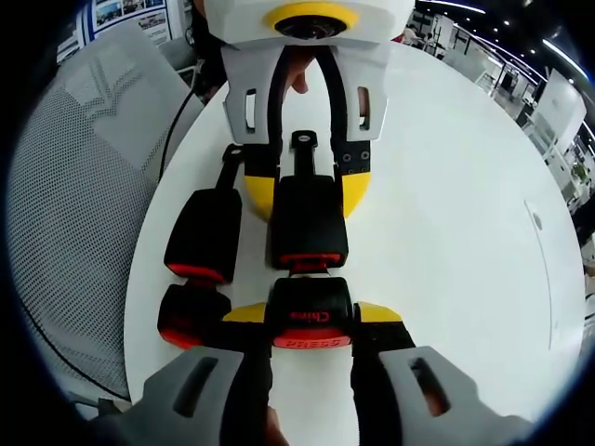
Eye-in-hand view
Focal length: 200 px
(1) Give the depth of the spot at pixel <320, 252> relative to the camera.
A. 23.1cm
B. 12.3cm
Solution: B. 12.3cm
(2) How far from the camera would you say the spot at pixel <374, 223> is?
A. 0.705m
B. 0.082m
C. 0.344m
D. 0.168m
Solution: D. 0.168m
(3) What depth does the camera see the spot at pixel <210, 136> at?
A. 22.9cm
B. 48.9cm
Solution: A. 22.9cm
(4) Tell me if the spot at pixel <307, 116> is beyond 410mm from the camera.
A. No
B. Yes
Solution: A. No
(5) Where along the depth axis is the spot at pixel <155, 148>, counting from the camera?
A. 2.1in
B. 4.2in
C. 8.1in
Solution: C. 8.1in
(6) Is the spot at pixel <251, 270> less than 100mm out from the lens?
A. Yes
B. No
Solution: B. No
